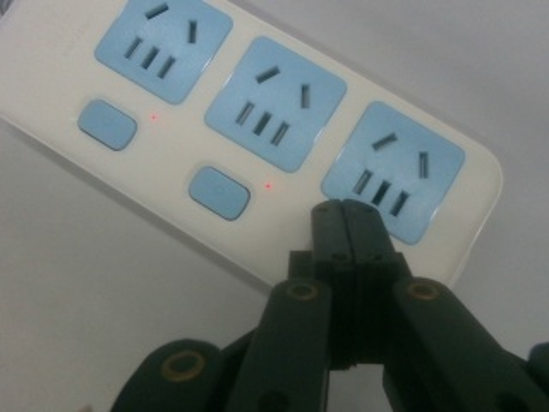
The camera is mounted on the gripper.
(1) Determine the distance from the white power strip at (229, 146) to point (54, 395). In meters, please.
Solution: 0.113 m
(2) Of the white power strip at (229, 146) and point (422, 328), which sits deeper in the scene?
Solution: the white power strip at (229, 146)
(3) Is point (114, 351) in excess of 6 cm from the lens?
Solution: yes
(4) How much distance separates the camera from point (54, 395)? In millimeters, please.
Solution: 143 mm
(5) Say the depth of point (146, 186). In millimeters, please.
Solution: 118 mm
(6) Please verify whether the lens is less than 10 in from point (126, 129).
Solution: yes
